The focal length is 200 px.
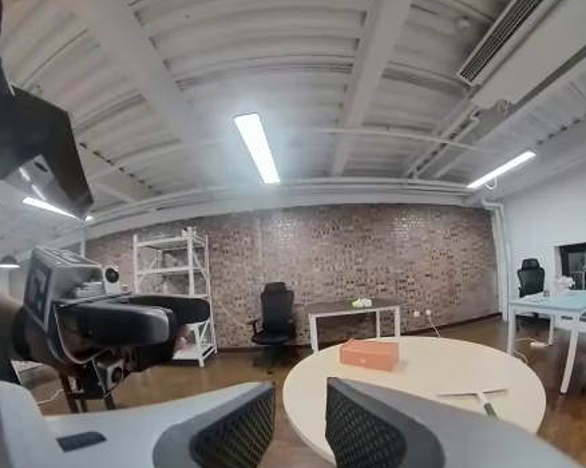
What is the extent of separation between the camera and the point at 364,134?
2.517 meters

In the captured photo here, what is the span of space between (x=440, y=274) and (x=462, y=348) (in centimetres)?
308.6

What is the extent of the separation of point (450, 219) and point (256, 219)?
361.5 centimetres

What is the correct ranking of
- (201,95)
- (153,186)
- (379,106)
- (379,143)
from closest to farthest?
(201,95)
(379,106)
(379,143)
(153,186)

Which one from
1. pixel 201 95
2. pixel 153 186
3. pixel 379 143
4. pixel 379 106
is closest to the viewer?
pixel 201 95

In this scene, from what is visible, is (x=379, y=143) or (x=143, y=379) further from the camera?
(x=379, y=143)

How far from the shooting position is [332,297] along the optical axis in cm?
302.7

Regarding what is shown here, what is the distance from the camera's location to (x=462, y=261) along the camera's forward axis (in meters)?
3.169

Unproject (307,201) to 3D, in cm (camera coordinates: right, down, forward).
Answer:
(22.6, -53.7, 331.9)

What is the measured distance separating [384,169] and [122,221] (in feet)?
15.320

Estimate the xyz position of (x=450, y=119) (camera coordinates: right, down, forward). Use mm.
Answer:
(1716, -1369, 1832)

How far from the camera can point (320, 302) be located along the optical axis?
300.4 cm

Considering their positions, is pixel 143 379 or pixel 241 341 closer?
pixel 143 379

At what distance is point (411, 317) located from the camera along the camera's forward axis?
2.960 m

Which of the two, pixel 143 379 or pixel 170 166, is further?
pixel 170 166

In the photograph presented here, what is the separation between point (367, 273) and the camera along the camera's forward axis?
10.234 ft

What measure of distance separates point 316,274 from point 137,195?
3.142 metres

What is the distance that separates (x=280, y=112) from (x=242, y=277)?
7.606 feet

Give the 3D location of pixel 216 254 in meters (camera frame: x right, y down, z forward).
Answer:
(-1.252, 0.312, 3.182)

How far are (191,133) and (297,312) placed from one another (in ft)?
9.031

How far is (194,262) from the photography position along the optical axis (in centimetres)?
298.0

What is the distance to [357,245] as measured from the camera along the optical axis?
3217 mm

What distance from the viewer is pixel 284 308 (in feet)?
8.766
